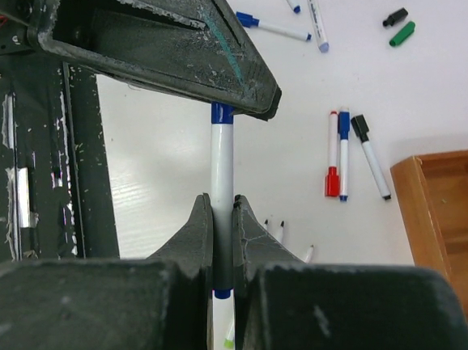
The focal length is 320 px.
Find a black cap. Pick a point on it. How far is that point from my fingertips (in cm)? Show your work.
Where the fingertips would meet: pixel (226, 202), depth ≈ 14.9 cm
Black cap: pixel (358, 121), depth ≈ 37.3 cm
Ahead = object depth - fingertip depth = 37.3 - 14.9 = 22.4 cm
Right of the fingertips ≈ 15.4 cm
Down from the fingertips ≈ -7.0 cm
Straight-line distance = √(ahead² + right² + down²) = √(22.4² + 15.4² + (-7.0)²) = 28.1 cm
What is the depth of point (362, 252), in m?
0.342
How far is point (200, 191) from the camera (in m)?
0.360
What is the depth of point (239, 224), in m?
0.106
